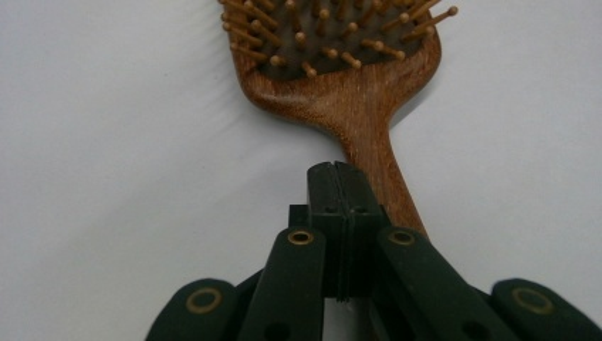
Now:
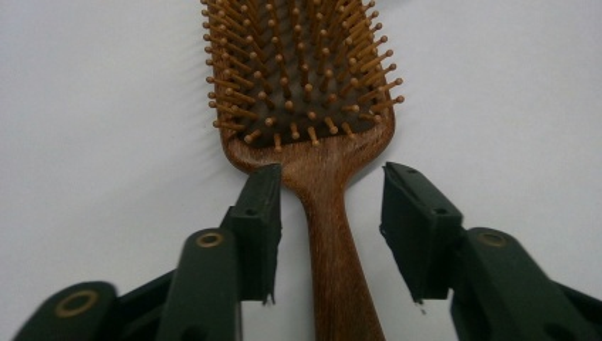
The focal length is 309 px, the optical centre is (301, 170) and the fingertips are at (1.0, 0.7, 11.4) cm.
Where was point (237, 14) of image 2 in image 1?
out of view
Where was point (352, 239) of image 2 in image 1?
[403, 178]
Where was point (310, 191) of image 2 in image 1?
[349, 126]
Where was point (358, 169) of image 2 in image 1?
[403, 101]
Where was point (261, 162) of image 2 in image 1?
[289, 97]
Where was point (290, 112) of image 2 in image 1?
[320, 36]
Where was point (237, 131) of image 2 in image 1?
[257, 62]
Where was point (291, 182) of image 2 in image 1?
[326, 118]
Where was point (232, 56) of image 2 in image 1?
out of view
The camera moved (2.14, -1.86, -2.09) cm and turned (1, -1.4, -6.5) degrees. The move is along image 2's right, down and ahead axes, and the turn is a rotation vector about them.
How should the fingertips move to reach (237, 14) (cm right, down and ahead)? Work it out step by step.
Match in image 1: out of view, so can't triangulate
Estimated depth ≈ 12.7 cm
Right of the camera = (x − centre x) × depth ÷ focal length = (237 − 301) × 12.7 ÷ 309 = -2.6 cm
Down from the camera = (y − centre y) × depth ÷ focal length = (14 − 170) × 12.7 ÷ 309 = -6.4 cm
From the fingertips = (right, down, depth) − fingertips = (-2.6, -6.4, 12.7) − (1.0, 0.7, 11.4) = (-3.6, -7.1, 1.3) cm
Between the fingers? no
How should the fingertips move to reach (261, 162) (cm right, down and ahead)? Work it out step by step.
Match in image 1: (289, 97)
Lens distortion: small
With the camera's turn undone = (289, 97) rotated by (-1, 1.4, 6.5) degrees = (305, 102)
Parallax in y = 102 − 162 = -60 px
Pixels from centre = 102 − 170 = -68 px
Depth = (focal length × move down − pixels from centre × move ahead) ÷ parallax = (309 × (-1.86) − (-68) × (-2.09)) ÷ (-60) = (-574.74 − 142.12) ÷ (-60) = -716.86 ÷ (-60) = 11.9 cm
Right of the camera = (x − centre x) × depth ÷ focal length = (261 − 301) × 11.9 ÷ 309 = -1.5 cm
Down from the camera = (y − centre y) × depth ÷ focal length = (162 − 170) × 11.9 ÷ 309 = -0.3 cm
From the fingertips = (right, down, depth) − fingertips = (-1.5, -0.3, 11.9) − (1.0, 0.7, 11.4) = (-2.5, -1.0, 0.5) cm
Between the fingers? maybe
